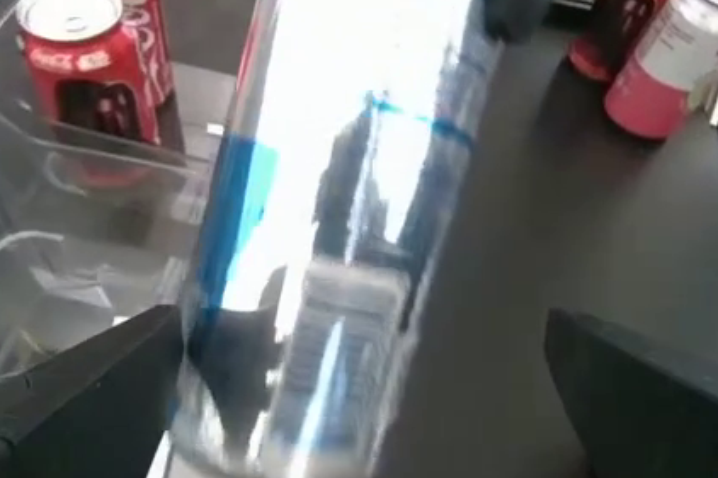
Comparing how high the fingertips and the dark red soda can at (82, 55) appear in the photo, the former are lower.
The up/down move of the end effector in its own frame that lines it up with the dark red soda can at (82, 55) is 0.048 m up.
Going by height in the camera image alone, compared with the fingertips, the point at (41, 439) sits lower.
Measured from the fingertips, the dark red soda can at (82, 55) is 0.255 m away.
